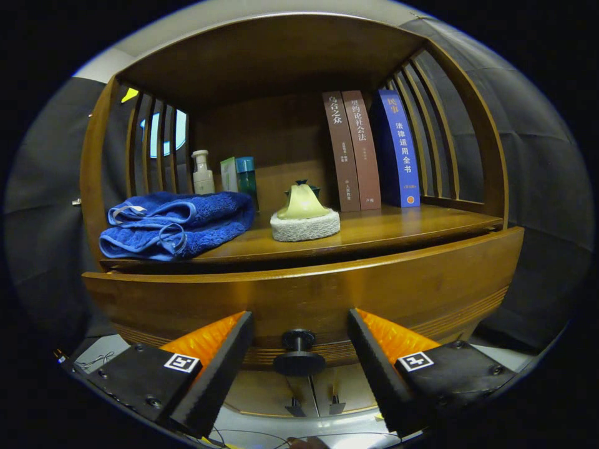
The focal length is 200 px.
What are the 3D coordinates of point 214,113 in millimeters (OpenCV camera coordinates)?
(-234, -356, 452)

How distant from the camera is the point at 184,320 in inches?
5.10

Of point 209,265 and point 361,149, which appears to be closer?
point 209,265

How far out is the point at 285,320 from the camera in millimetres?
129

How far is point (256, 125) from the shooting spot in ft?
1.518

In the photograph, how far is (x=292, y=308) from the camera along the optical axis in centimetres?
12.7

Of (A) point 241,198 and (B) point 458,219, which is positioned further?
(A) point 241,198

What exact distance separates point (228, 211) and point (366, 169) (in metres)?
0.240

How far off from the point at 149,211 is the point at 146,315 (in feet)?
0.506

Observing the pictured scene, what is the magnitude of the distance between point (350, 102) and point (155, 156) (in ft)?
1.290

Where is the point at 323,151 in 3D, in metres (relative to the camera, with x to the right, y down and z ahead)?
(0.059, -0.208, 0.477)

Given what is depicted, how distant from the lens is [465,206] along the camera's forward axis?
0.233 metres

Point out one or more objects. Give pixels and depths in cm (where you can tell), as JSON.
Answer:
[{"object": "dark round knob", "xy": [298, 353]}, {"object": "folded blue towel", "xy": [172, 223]}, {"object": "drawer", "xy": [302, 293], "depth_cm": 12.6}, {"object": "counter", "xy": [415, 221], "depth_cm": 20.7}]

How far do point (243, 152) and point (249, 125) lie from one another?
0.292ft

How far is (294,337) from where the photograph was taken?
12.6 centimetres

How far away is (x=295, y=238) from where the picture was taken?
19.1cm

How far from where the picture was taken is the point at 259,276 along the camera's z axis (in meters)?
0.128

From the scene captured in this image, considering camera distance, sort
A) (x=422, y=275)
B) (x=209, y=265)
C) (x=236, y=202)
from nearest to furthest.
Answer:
(x=422, y=275) < (x=209, y=265) < (x=236, y=202)
